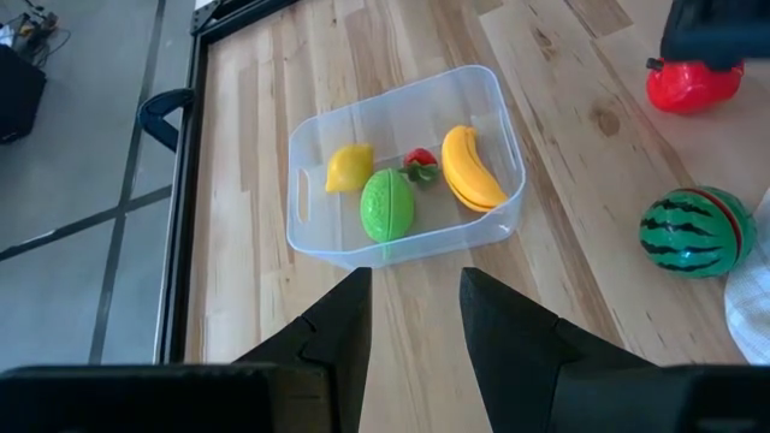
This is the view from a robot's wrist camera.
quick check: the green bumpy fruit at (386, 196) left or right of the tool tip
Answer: Left, that's it.
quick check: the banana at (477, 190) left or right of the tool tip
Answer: Right, that's it.
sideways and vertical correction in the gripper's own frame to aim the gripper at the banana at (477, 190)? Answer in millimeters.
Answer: The sideways and vertical offset from the gripper's axis to the banana at (477, 190) is 64 mm to the right and 34 mm down.
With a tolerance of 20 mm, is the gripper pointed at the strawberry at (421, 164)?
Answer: nope
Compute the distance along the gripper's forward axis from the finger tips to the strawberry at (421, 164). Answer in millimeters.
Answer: Roughly 284 mm ahead of the tips.
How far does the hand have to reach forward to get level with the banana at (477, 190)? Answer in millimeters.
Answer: Estimated 222 mm.
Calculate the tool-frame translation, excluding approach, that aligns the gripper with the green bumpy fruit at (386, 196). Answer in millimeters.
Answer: Go 12 mm to the left and 43 mm down.
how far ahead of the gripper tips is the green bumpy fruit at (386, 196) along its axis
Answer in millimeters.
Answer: Around 234 mm to go.
